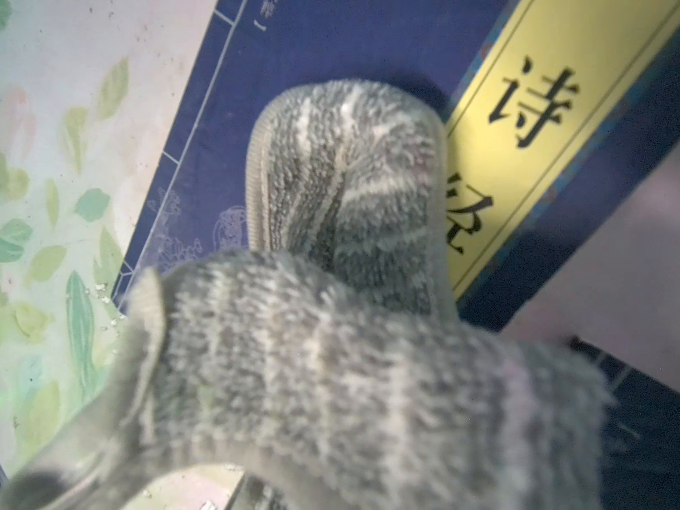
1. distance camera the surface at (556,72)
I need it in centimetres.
7.8 cm
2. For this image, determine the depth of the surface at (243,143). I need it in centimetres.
11.4 cm
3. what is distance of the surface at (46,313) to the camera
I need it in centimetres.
16.5 cm
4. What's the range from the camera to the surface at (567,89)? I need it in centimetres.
7.8 cm
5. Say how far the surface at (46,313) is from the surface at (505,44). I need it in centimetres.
25.0 cm
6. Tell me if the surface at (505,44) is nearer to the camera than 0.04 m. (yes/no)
no
